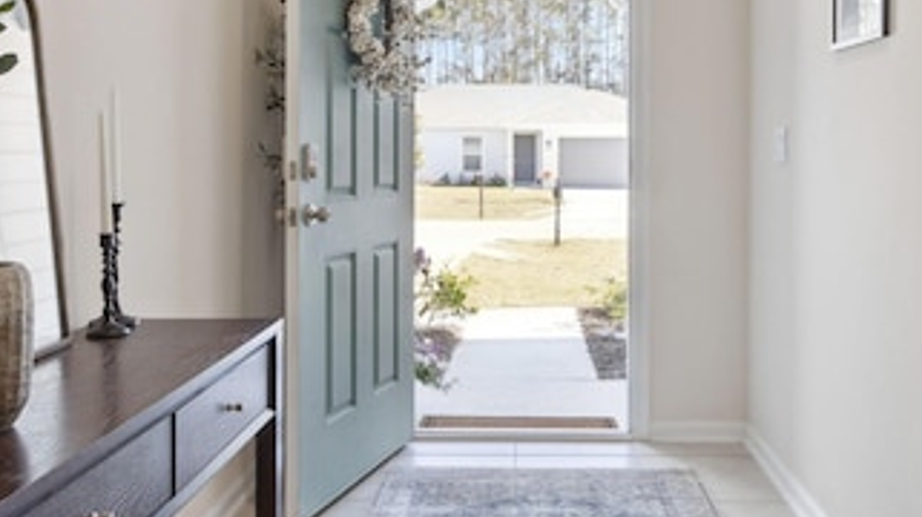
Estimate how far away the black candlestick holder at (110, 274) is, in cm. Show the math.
Edge pixels: (122, 202), (103, 340)
Real size ≈ 26.1 cm
Apparent size = √((122 - 103)² + (340 - 202)²) = 139 px
Focal length ≈ 960 px
Distance = focal length × real size / apparent size = 960 × 26.1 / 139 = 180.3 cm
